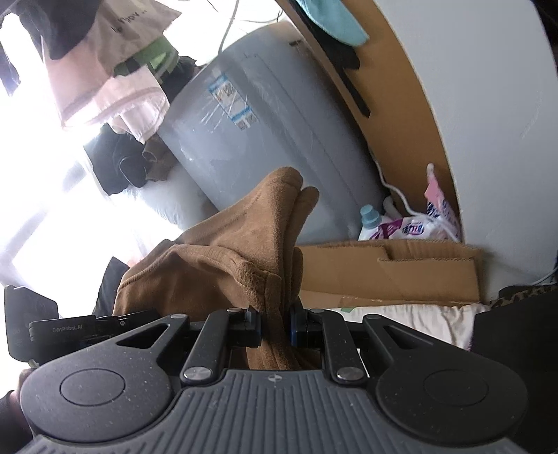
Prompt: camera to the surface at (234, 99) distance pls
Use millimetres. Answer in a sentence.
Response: That's 540 millimetres.

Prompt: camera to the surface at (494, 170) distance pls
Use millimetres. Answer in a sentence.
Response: That's 303 millimetres.

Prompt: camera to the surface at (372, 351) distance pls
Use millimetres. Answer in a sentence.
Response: That's 73 millimetres.

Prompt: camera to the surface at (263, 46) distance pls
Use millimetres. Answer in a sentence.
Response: That's 546 millimetres.

